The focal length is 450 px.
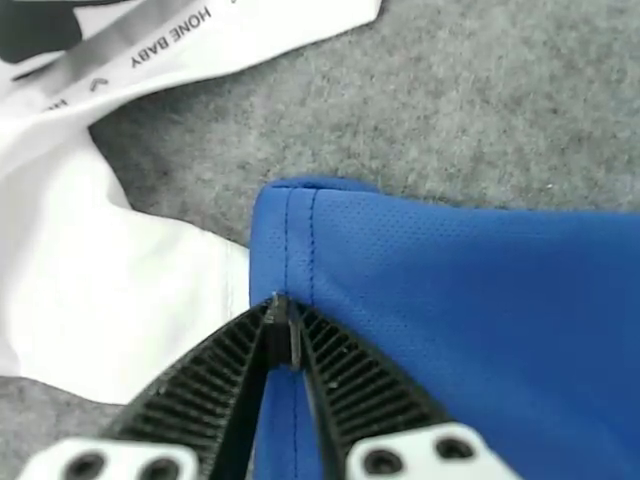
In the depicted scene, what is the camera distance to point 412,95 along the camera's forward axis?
0.135m

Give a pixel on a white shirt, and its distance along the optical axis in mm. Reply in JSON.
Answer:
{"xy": [111, 289], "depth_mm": 120}

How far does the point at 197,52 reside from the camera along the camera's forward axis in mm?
129

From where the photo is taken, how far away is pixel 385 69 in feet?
0.442

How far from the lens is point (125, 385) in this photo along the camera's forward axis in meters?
0.126

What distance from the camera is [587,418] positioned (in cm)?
12.2

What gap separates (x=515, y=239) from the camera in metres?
0.119

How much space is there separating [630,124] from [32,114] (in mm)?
168

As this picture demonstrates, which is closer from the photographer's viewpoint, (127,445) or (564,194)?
(127,445)

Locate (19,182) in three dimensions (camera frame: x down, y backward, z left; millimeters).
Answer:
(-14, -119, 75)

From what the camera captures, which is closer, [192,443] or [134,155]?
[192,443]

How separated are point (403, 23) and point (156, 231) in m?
0.093

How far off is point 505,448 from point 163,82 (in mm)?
132

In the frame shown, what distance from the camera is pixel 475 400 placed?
122mm

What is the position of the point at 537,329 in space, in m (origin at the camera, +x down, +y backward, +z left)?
(0.025, -0.121, -0.060)

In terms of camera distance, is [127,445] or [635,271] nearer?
[127,445]

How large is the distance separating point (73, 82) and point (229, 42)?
0.146ft

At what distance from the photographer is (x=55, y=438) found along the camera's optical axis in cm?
13.6
